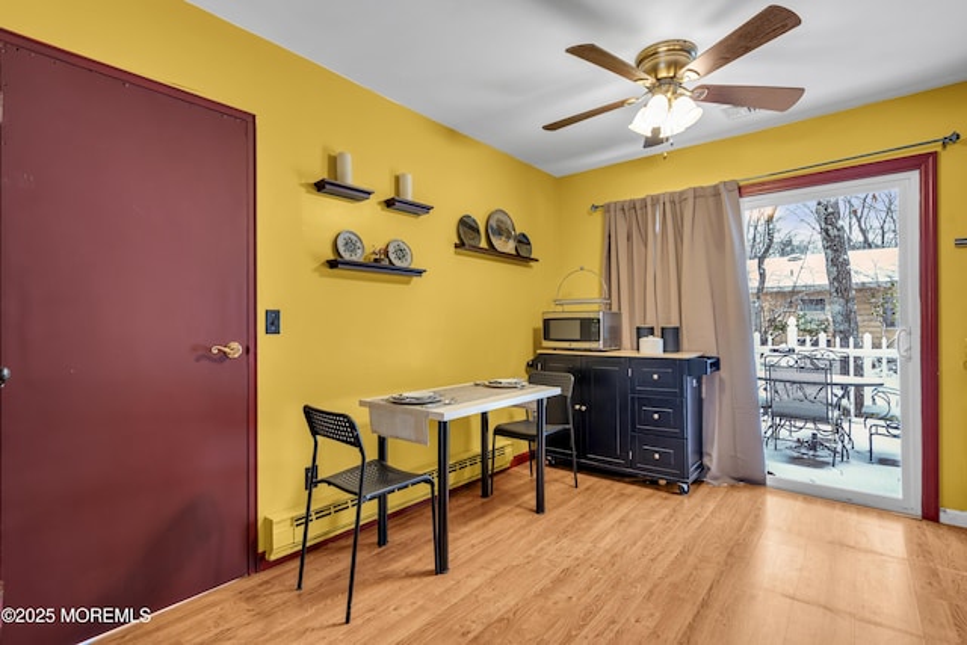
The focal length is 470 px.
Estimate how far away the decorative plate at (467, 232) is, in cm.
349.6
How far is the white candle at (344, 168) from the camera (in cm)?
256.6
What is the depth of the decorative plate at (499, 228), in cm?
378.3
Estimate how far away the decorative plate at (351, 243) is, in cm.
265.0
